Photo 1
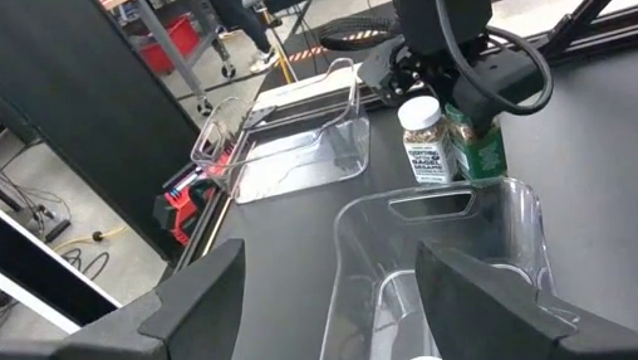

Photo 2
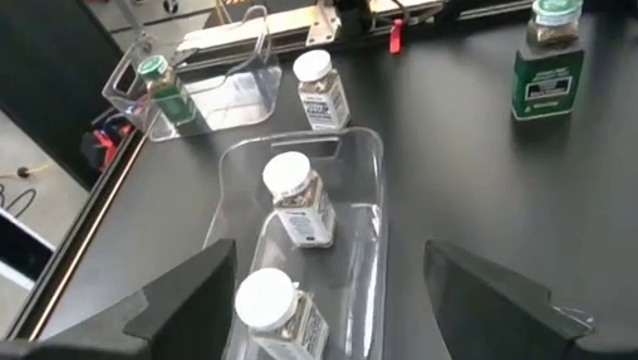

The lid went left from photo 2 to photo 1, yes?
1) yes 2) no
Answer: 2
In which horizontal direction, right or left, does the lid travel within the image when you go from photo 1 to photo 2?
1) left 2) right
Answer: 1
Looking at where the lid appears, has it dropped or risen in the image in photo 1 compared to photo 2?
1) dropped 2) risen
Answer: 2
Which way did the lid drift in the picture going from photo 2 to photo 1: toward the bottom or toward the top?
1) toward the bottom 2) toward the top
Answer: 2
